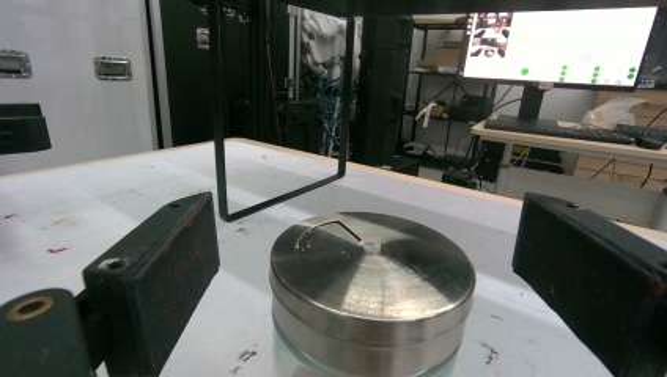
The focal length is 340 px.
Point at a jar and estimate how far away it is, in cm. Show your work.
Position in the image: (372, 278)
Edge pixels: (274, 294), (471, 294)
Span in the image = 471 - 274 = 197 px
Physical span ~ 4.2 cm
Depth = focal length * physical span / span in the image = 340 * 4.2 / 197 = 7.2 cm
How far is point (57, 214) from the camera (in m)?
0.317
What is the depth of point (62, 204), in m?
0.338
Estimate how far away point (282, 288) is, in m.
0.072
